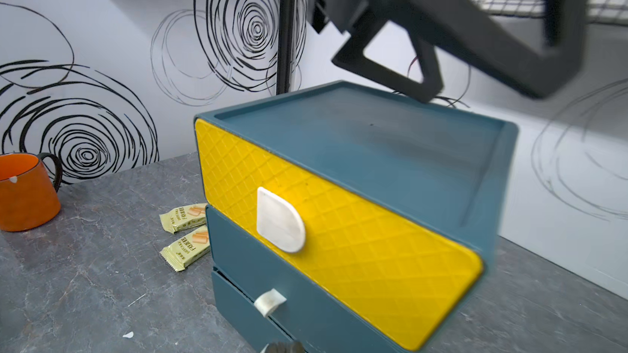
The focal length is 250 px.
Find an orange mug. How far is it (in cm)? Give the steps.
Location: (6, 183)
Endpoints: (9, 153), (9, 231)
Size in pixels = 231 - 153 = 78 px
Physical size ≈ 11.2 cm
Distance = focal length * physical size / size in pixels = 250 * 11.2 / 78 = 35.9 cm
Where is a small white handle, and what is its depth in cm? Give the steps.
Location: (271, 299)
Endpoints: (258, 310), (279, 292)
Size in pixels = sqrt((279 - 258)^2 + (310 - 292)^2) = 28 px
Physical size ≈ 2.0 cm
Distance = focal length * physical size / size in pixels = 250 * 2.0 / 28 = 17.9 cm
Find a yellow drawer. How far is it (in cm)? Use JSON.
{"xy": [391, 269], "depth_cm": 11.8}
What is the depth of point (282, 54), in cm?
73.8
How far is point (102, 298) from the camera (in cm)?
31.5
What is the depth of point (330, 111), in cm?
21.4
